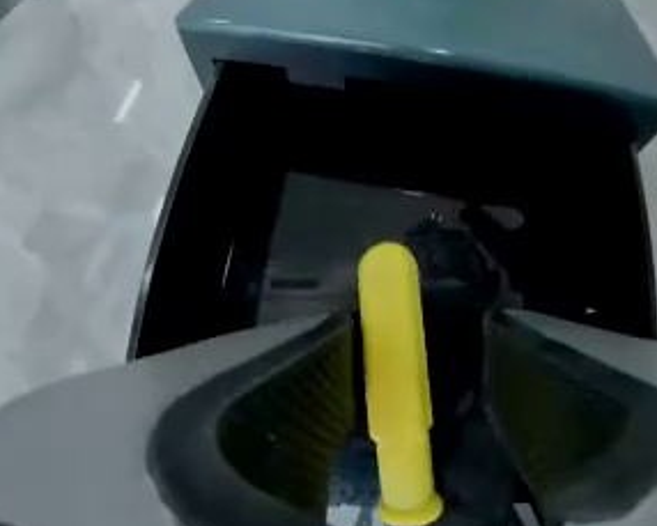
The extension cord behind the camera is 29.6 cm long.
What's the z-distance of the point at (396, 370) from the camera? approx. 0.107 m
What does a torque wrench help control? It helps control how tightly a bolt or nut is fastened.
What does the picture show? A yellow rod-like object stands between two dark-padded gripper fingers, in front of an open dark drawer or box with a grey-blue top on a pale marbled surface.
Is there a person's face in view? No, there isn't.
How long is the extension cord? The extension cord is 29.6 cm long.
